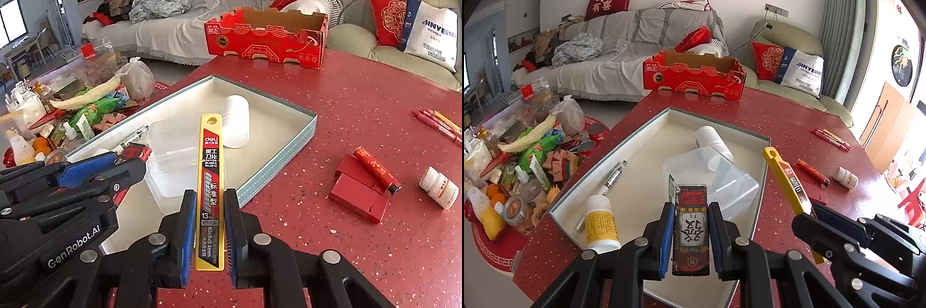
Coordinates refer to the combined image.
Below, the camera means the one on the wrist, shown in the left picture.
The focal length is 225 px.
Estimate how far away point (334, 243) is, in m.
0.176
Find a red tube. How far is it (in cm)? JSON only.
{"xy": [376, 169], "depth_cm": 20.6}
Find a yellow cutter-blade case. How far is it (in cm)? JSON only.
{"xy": [209, 180], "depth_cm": 12.4}
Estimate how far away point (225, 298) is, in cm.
15.6
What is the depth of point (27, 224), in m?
0.065
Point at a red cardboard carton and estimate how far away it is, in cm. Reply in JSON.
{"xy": [267, 38], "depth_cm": 46.3}
